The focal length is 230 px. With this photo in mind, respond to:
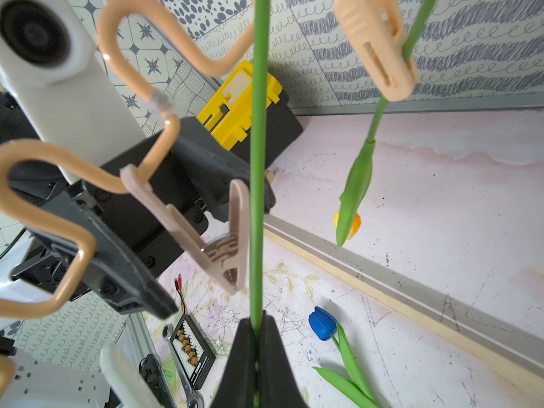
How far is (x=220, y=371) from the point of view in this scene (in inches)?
17.90

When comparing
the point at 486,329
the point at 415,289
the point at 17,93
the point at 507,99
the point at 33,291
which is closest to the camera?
the point at 17,93

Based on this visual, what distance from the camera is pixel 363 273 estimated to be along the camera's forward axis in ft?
1.24

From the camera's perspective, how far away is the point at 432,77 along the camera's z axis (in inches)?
15.86

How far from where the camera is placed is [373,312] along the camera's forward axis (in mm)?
348

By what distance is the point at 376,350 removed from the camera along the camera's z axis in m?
0.33

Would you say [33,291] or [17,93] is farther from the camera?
[33,291]

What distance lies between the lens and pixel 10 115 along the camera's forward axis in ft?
0.45

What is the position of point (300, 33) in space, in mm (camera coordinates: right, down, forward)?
(52, -309, 442)

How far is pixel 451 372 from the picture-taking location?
0.924ft

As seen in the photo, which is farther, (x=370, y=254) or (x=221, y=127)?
(x=221, y=127)

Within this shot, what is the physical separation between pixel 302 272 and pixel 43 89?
41.4 centimetres

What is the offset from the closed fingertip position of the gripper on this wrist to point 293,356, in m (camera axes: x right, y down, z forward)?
(0.042, 0.186, 0.292)

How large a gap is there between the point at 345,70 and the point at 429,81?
0.15 m

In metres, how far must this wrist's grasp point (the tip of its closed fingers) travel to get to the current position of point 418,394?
0.31

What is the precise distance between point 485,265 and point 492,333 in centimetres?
7.0

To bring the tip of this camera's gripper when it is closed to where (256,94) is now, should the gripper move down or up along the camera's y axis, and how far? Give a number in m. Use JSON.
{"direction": "up", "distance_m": 0.081}

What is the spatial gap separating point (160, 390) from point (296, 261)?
0.43m

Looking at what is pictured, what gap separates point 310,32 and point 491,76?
29.0 cm

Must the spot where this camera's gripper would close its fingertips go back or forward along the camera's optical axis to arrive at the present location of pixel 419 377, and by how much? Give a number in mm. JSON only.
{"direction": "forward", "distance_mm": 198}

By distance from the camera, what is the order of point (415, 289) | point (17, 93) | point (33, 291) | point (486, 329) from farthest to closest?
point (415, 289) → point (486, 329) → point (33, 291) → point (17, 93)

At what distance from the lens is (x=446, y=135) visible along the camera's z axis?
15.29 inches

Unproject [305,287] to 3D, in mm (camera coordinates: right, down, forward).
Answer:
(58, 140, 422)

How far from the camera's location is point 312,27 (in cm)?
41.9

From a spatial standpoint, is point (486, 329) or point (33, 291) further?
point (486, 329)

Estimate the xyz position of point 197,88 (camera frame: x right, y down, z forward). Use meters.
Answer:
(-0.244, -0.349, 0.714)

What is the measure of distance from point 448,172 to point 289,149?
0.33 metres
